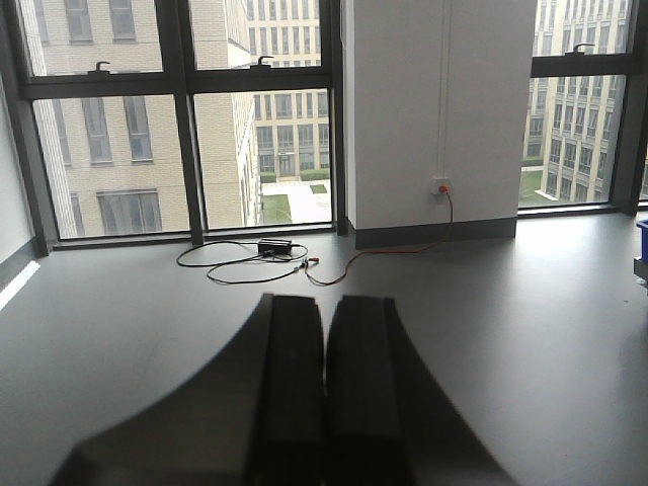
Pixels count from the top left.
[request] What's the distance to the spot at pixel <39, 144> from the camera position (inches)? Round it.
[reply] It's 104 in away.
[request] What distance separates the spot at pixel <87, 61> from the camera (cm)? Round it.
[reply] The spot at pixel <87, 61> sits about 257 cm away.
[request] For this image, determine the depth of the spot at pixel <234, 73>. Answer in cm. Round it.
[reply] 260 cm from the camera.
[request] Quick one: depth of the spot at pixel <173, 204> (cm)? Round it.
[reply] The camera is 280 cm from the spot at pixel <173, 204>.
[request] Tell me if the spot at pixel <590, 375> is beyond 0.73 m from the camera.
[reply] Yes
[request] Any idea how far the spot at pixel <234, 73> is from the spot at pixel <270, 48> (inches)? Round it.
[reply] The distance is about 9 in.
